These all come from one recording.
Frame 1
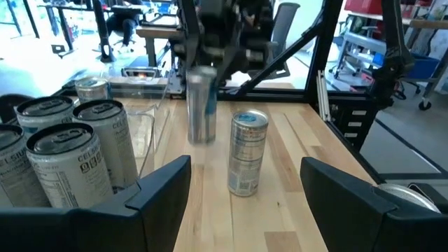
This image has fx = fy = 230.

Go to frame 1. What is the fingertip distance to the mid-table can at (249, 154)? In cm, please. ~22.5 cm
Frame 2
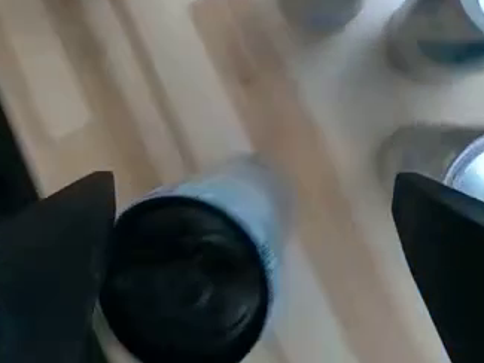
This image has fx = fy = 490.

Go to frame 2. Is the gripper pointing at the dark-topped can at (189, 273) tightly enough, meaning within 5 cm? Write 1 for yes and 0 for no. 1
